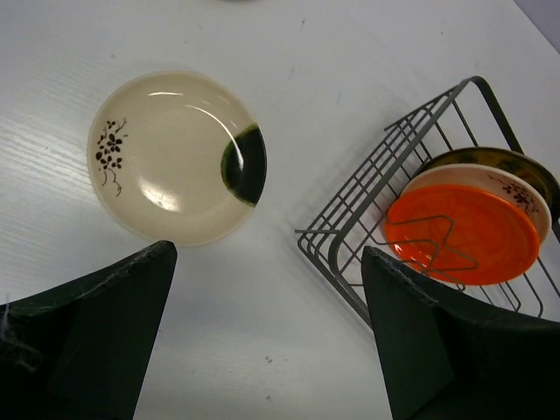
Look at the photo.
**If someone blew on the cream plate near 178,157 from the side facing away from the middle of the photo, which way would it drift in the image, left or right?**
right

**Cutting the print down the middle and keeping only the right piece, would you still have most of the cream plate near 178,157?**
no

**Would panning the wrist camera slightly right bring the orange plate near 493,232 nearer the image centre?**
yes

